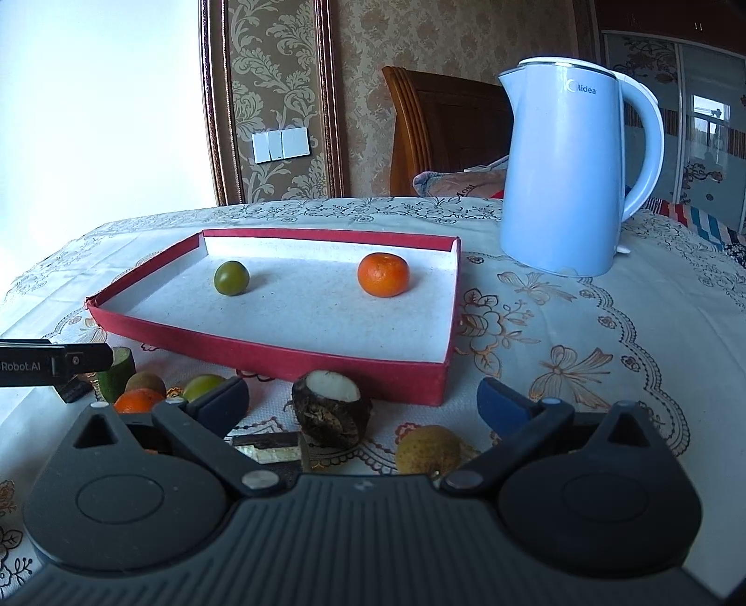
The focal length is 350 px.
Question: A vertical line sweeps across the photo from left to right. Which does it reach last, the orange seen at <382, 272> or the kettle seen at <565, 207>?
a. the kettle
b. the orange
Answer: a

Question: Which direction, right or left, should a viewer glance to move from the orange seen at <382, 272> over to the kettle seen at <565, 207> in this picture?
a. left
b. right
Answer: b

